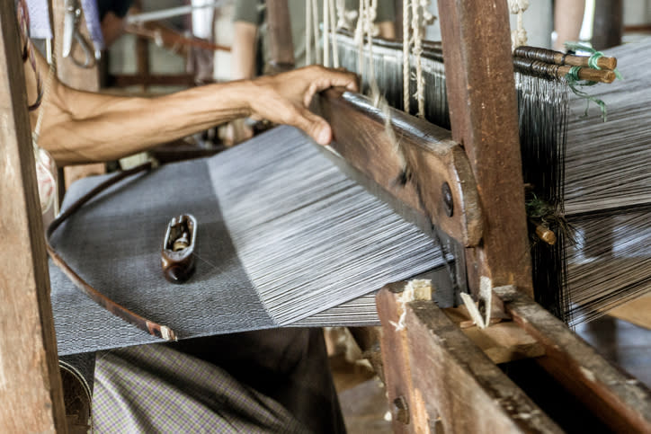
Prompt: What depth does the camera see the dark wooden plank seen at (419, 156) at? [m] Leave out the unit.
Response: 1.52

